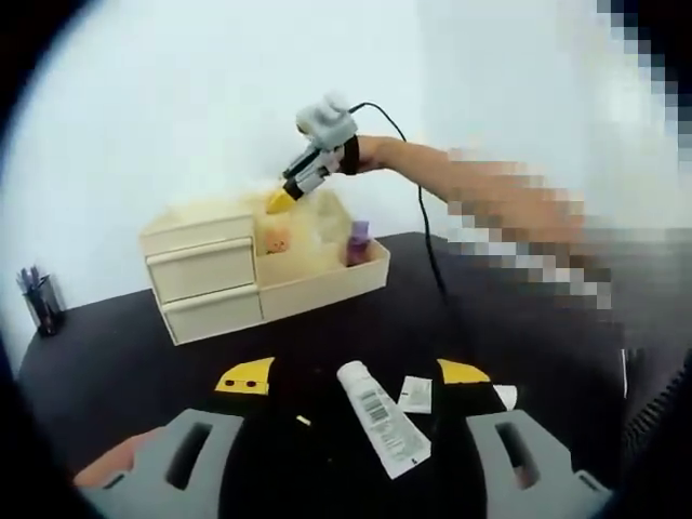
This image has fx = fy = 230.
Camera-to-small sachet at (415, 395) range?
7.2 in
How much distance separates the camera from the white barcode tube at (381, 420)?
5.9 in
For this image, determine the depth of the purple-capped bottle at (356, 242).
14.2 in
How far from the purple-capped bottle at (356, 242) is the small sachet at (415, 395)?
9.5 in
Looking at this photo, what's the depth of the surface at (327, 191)?
18.9 in
Which one is closer to the lens, the surface at (355, 325) or the surface at (479, 280), in this image?
The surface at (355, 325)
